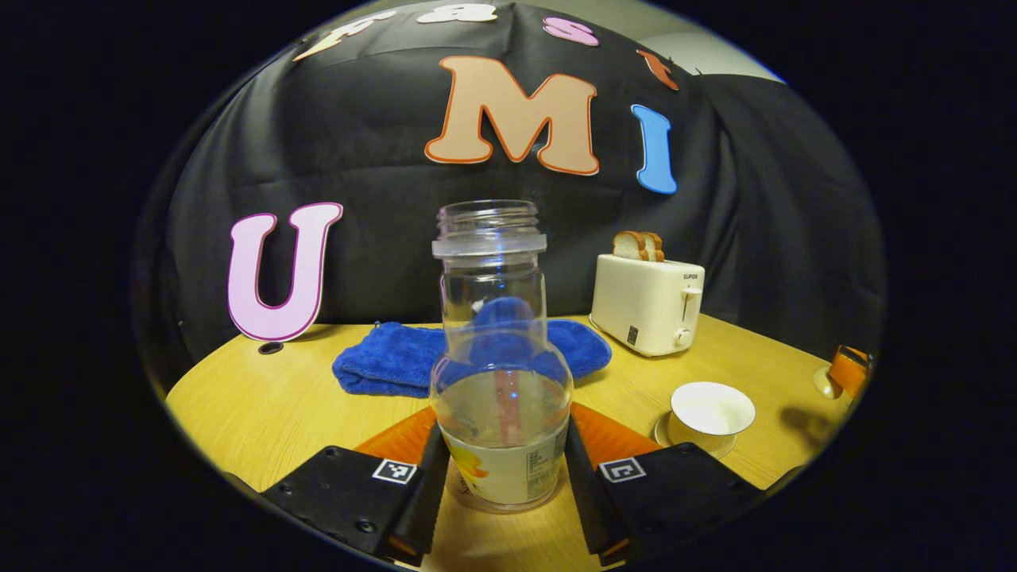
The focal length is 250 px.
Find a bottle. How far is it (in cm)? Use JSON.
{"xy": [500, 373], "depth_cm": 8.3}
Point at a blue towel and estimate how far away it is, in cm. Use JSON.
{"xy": [397, 365], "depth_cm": 26.1}
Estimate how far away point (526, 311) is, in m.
0.09
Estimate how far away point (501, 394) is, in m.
0.08
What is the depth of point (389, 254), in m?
0.42
